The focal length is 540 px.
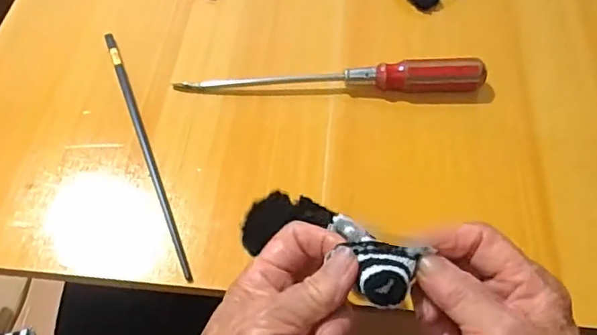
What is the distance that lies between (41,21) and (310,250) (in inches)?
13.43

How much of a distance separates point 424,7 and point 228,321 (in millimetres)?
348

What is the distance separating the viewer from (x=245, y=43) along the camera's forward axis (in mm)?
463

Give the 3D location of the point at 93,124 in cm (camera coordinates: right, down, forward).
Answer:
(-15.9, -3.3, 41.6)

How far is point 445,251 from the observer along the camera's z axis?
0.930ft

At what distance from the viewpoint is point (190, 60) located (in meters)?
0.454

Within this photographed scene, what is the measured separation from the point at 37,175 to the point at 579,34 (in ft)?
1.497

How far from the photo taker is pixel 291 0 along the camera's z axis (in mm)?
496

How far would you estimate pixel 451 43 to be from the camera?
1.523ft

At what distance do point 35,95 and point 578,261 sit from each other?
422 millimetres

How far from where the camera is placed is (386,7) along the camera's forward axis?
487mm

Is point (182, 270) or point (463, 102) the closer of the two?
point (182, 270)

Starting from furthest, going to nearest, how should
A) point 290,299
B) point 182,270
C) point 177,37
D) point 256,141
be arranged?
point 177,37 → point 256,141 → point 182,270 → point 290,299

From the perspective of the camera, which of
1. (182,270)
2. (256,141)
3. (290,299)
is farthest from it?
(256,141)

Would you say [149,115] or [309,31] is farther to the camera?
[309,31]

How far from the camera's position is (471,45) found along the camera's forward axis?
0.463m

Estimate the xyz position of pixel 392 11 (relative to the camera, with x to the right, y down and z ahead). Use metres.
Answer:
(0.085, -0.140, 0.483)

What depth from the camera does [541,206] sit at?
1.241 ft

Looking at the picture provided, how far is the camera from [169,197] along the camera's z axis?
383 millimetres

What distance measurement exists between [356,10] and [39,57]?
10.91 inches

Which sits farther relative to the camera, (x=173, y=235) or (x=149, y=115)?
(x=149, y=115)

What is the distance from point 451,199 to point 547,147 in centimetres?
9.1

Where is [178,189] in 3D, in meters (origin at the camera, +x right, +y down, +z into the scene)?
(-0.087, 0.016, 0.386)
